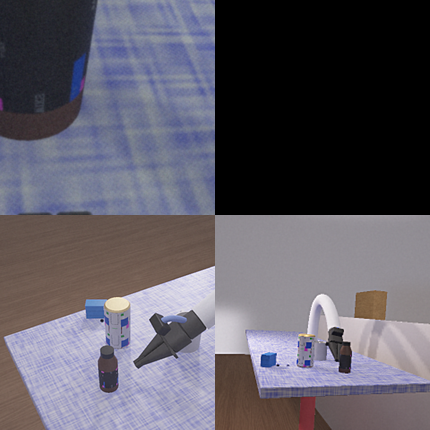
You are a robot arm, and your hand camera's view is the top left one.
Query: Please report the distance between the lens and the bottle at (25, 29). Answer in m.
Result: 0.116 meters
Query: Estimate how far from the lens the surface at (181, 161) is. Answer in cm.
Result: 15.7 centimeters
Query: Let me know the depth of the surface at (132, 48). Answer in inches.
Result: 7.8 inches
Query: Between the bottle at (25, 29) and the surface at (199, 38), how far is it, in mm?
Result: 119 millimeters
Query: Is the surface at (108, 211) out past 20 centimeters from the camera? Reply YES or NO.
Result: NO
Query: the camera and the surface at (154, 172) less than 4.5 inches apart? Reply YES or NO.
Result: NO
